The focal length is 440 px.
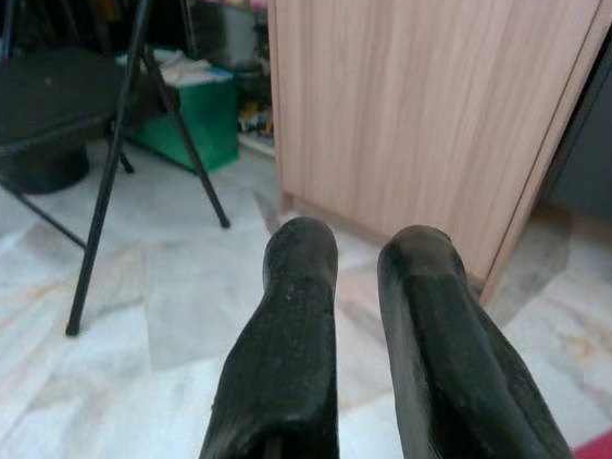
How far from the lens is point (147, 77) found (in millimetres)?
846

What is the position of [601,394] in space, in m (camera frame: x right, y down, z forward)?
(0.563, 0.314, 0.794)

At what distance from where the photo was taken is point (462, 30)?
65.8 centimetres

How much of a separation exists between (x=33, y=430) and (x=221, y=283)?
1.408ft

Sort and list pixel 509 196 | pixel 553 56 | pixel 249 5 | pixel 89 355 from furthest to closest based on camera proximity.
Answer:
pixel 249 5, pixel 89 355, pixel 509 196, pixel 553 56

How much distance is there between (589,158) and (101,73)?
3.203 ft

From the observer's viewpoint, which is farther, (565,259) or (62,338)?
(565,259)

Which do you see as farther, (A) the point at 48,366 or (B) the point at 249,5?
(B) the point at 249,5

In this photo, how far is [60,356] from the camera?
87.1cm

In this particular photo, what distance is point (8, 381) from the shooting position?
0.83 meters

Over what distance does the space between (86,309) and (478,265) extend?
83.7 centimetres

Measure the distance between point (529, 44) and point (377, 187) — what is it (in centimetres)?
40.4

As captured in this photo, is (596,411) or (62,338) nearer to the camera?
(596,411)

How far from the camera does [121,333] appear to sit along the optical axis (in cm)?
90.8

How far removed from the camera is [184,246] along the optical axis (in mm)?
1098

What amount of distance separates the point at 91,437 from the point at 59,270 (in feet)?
1.45

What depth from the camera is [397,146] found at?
0.85 meters

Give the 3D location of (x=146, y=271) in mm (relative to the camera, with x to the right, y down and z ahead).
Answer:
(-374, 99, 1035)

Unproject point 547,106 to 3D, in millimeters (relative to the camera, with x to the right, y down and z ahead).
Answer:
(366, -187, 641)

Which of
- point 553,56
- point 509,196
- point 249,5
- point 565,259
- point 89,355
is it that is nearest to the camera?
point 553,56

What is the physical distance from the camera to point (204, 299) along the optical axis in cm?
96.9

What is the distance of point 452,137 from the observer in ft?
2.51

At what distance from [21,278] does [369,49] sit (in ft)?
3.00
